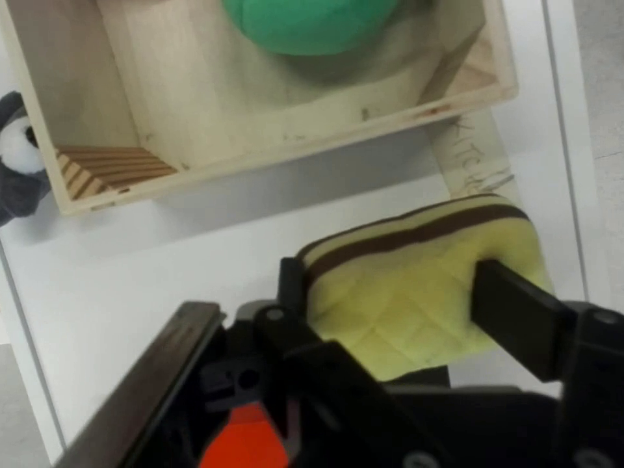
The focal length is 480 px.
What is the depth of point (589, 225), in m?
0.177
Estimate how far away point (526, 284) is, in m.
0.140
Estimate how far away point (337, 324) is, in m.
0.153
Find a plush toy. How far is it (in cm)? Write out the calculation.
Position in the image: (292, 26)
Edges: (238, 27), (381, 27)
Apparent span = 381 - 238 = 143 px
Physical span: about 4.5 cm
Distance from the camera = focal length * physical span / apparent span = 480 * 4.5 / 143 = 15.1 cm
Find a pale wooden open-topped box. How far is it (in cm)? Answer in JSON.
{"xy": [168, 108], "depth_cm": 19.6}
